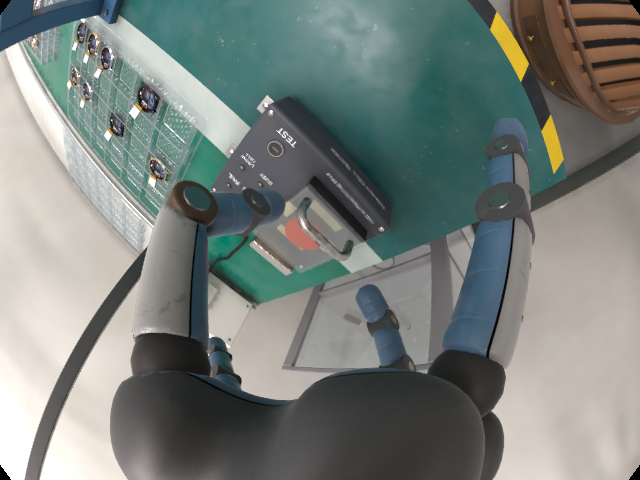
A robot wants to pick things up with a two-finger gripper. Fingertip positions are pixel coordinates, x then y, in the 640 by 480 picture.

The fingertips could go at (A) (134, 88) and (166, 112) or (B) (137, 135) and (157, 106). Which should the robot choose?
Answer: A

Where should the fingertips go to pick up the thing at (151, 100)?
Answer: [[143, 75], [155, 119]]

